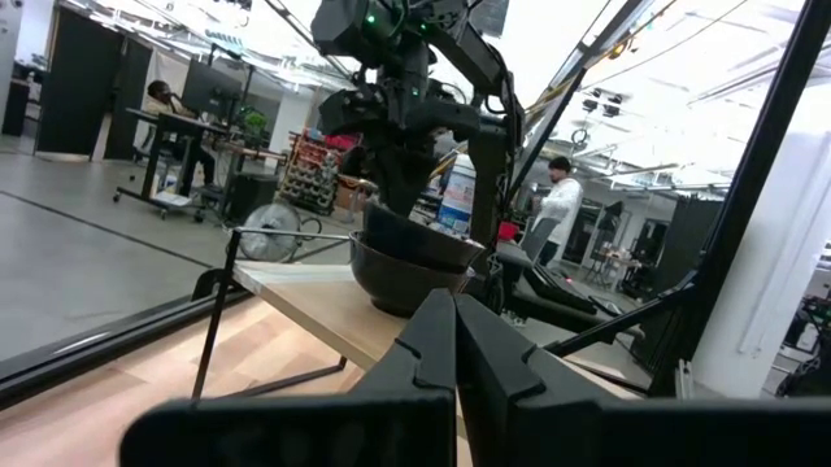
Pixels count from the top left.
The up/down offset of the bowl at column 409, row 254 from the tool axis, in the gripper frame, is 7.5 cm down.
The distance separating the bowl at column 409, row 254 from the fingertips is 23.3 cm.
